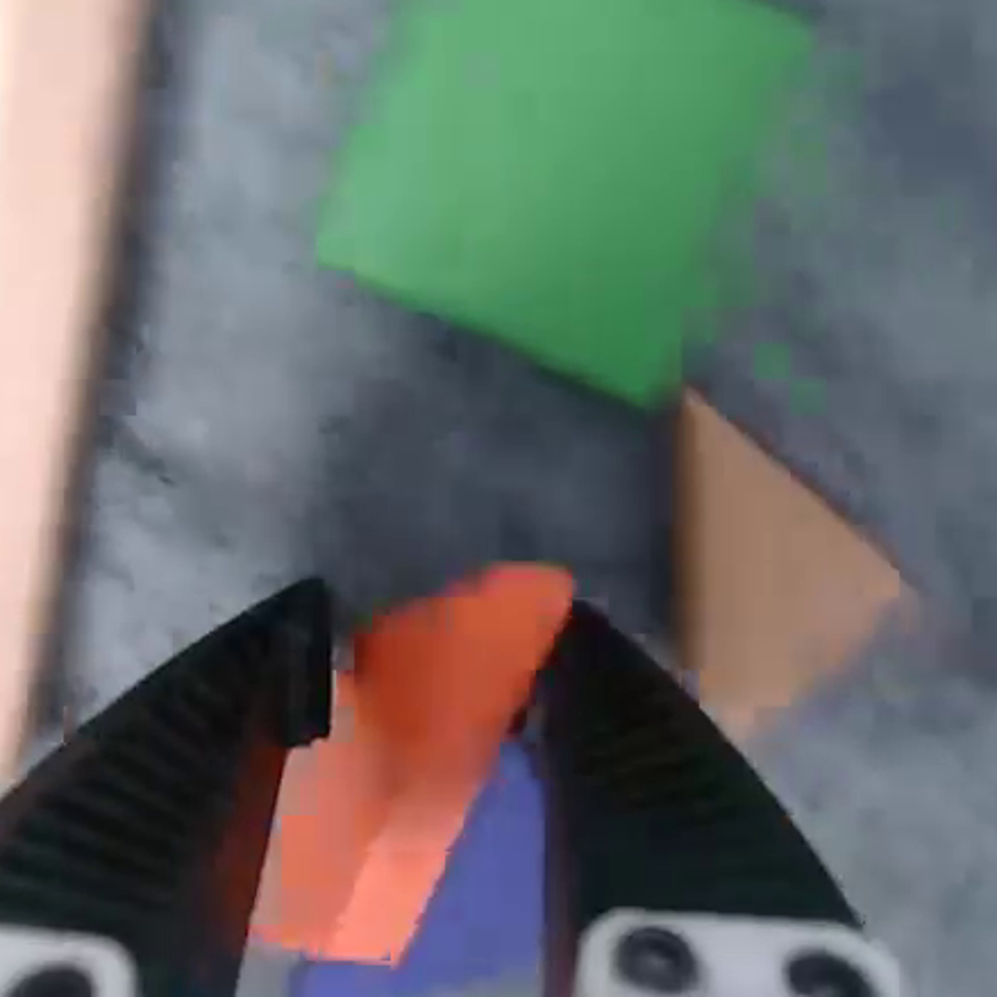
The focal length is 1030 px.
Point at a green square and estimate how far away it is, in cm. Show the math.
Position in the image: (573, 157)
Endpoints: (378, 64), (747, 207)
Span in pixels = √((747 - 378)² + (207 - 64)²) = 396 px
Real span ≈ 3.4 cm
Depth = focal length × real span / span in pixels = 1030 × 3.4 / 396 = 8.8 cm
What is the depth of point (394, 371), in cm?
10.9
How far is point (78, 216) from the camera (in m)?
0.09
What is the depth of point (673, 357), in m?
0.10
